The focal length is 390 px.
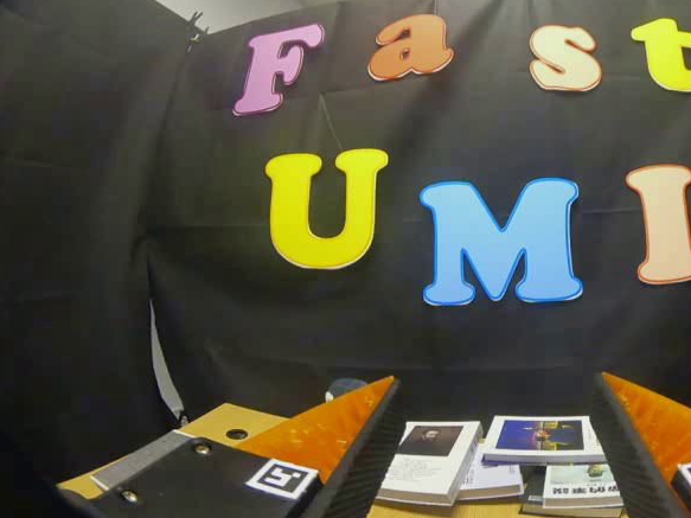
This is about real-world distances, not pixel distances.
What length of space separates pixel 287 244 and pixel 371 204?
265 millimetres

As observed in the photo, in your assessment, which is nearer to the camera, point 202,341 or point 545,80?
point 545,80

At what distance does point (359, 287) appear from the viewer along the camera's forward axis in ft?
3.139

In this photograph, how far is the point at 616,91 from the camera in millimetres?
714

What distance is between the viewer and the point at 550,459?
20.05 inches

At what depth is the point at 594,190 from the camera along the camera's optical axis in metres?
0.732

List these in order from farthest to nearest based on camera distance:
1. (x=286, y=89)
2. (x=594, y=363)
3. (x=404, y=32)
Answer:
1. (x=286, y=89)
2. (x=404, y=32)
3. (x=594, y=363)

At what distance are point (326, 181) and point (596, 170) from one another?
0.680 m

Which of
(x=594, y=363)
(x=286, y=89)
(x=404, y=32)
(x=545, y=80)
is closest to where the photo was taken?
(x=594, y=363)

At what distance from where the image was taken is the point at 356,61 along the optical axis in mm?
1023

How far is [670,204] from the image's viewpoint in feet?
2.118

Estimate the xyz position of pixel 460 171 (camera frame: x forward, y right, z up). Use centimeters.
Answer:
(86.7, 26.4, 23.9)

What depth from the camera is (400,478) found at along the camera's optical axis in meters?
0.557

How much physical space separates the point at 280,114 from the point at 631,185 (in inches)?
39.25

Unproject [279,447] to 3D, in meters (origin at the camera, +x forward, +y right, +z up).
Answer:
(0.110, -0.027, -0.067)

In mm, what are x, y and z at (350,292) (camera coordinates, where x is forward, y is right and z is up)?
(967, 9, -93)

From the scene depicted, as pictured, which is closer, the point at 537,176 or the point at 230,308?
the point at 537,176

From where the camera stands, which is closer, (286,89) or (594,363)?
(594,363)

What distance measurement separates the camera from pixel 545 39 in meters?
0.802

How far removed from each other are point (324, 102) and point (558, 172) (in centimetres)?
68.9

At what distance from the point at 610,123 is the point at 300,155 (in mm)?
825

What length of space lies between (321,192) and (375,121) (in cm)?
25.4

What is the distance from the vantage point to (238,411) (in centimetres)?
102.1
